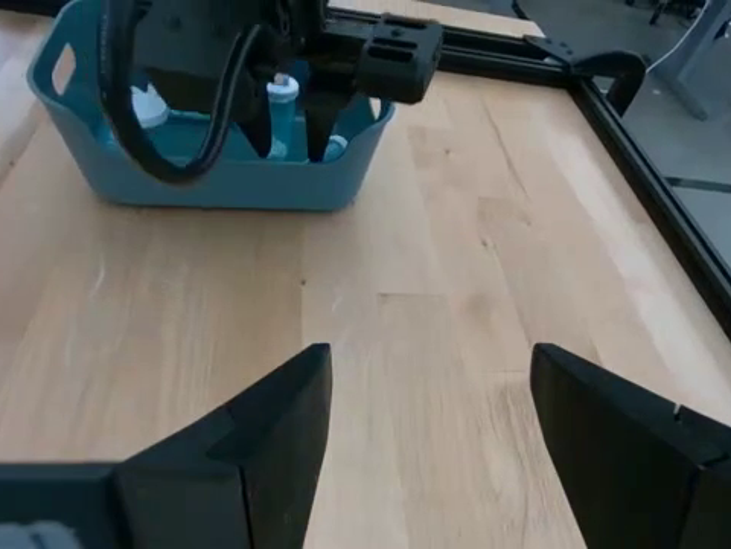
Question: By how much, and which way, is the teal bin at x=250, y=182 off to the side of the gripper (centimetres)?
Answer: left 9.4

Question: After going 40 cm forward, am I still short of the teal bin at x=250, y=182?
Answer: No

